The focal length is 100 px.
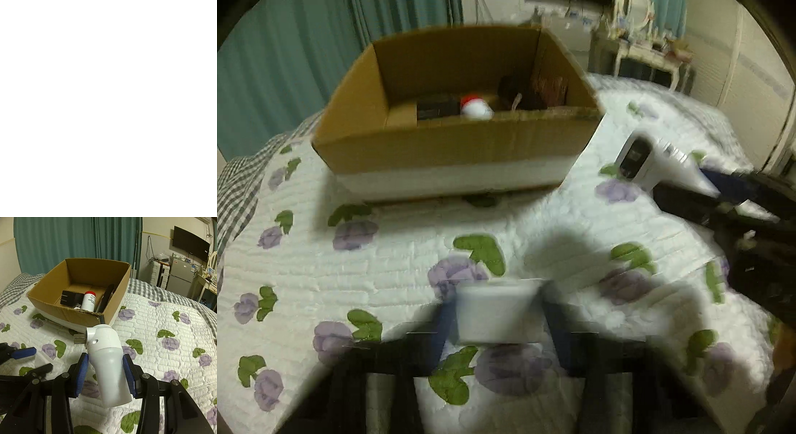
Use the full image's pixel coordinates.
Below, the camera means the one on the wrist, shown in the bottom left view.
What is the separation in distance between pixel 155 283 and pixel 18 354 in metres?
1.744

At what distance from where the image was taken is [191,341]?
21.4 cm

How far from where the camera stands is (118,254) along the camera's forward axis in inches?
68.16

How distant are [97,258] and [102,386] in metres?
0.310

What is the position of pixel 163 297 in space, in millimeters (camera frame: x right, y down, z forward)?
(205, -107, 336)

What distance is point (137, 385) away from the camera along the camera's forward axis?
0.215 feet

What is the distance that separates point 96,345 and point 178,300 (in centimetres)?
39.3

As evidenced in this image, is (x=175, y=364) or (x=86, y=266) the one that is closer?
(x=175, y=364)

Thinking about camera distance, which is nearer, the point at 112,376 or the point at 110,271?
the point at 112,376

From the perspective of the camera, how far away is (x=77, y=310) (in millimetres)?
166

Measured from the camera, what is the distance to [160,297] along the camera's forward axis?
336mm

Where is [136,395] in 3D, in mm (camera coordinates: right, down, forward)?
(22, 52, 62)

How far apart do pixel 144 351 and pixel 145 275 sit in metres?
1.994

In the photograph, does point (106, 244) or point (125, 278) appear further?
point (106, 244)

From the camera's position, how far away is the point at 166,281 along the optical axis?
132.6 cm

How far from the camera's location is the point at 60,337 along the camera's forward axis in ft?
0.818

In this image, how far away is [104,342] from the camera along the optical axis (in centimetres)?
11.2

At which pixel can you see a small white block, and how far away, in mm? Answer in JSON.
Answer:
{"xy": [42, 359], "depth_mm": 191}
